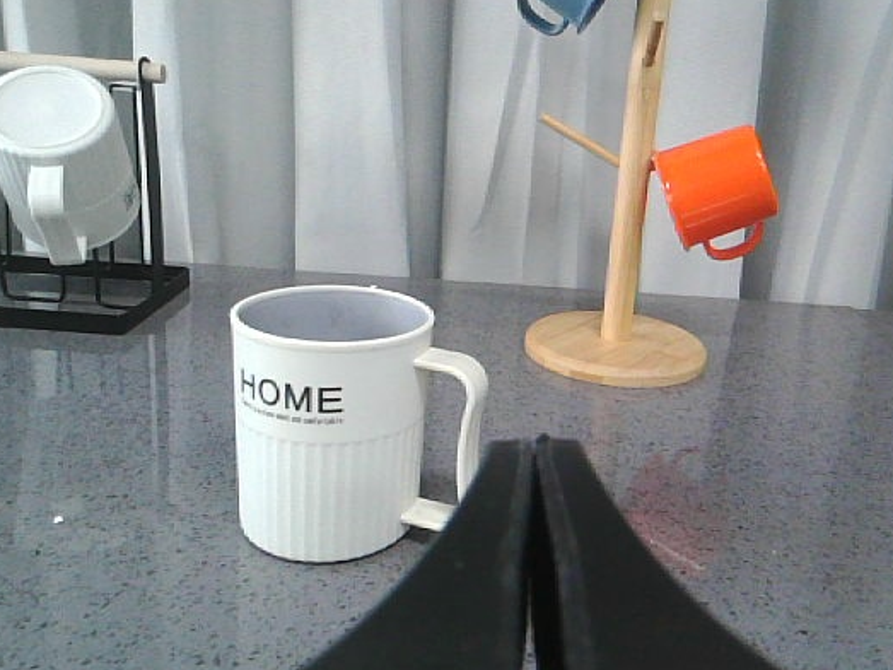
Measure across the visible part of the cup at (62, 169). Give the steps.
Real span ≈ 11.8 cm
Edge pixels: (31, 67), (88, 250)
Span in pixels = √((88 − 31)² + (250 − 67)²) = 192 px
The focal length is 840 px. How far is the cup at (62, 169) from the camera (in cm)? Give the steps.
Distance from the camera = focal length × real span ÷ span in pixels = 840 × 11.8 ÷ 192 = 51.6 cm
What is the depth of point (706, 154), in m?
0.555
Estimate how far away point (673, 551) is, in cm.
37.4
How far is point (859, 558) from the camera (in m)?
0.382
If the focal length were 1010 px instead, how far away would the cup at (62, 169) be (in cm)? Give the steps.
Distance from the camera = focal length × real span ÷ span in pixels = 1010 × 11.8 ÷ 192 = 62.1 cm
